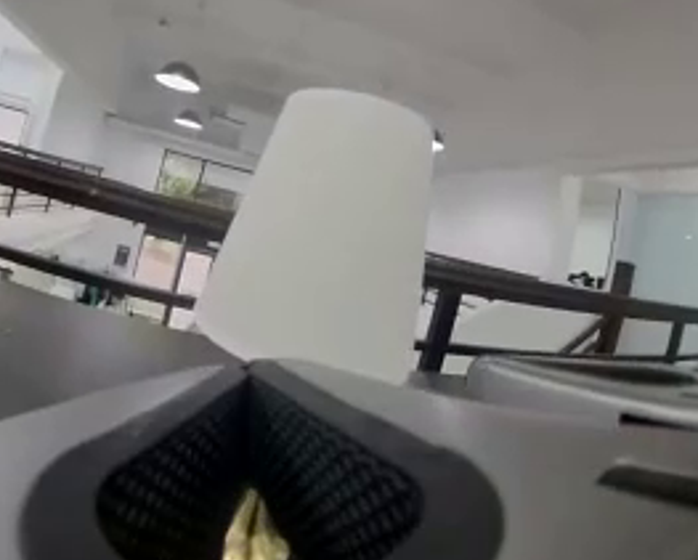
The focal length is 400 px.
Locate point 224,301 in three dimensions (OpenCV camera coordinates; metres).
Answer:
(-0.075, 0.015, 0.243)

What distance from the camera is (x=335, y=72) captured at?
15.826ft

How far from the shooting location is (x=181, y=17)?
3679mm

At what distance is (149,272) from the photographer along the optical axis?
584.3 cm

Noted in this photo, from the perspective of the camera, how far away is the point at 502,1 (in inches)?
130.97

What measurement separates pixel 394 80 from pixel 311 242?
17.603 ft

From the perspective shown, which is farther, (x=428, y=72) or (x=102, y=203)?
(x=428, y=72)

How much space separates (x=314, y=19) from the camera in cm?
391.5

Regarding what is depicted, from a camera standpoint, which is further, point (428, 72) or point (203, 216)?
point (428, 72)

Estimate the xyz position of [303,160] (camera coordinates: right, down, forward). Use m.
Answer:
(-0.026, -0.073, 0.239)

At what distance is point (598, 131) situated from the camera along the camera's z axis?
495.8cm

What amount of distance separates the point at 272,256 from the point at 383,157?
0.093 m

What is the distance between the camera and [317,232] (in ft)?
0.777

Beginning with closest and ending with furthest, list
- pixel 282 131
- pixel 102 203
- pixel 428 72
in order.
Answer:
1. pixel 282 131
2. pixel 102 203
3. pixel 428 72

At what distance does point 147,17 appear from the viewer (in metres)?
3.631

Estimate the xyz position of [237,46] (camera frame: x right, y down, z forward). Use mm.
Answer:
(-1291, -2905, 4283)

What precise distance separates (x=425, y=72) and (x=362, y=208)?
528.1cm

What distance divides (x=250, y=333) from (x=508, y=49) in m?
5.056

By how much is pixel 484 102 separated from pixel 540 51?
1309 mm

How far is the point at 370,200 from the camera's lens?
0.246 metres

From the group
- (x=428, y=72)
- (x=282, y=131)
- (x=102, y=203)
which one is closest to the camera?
(x=282, y=131)

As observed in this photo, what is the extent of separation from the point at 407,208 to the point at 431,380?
894 mm
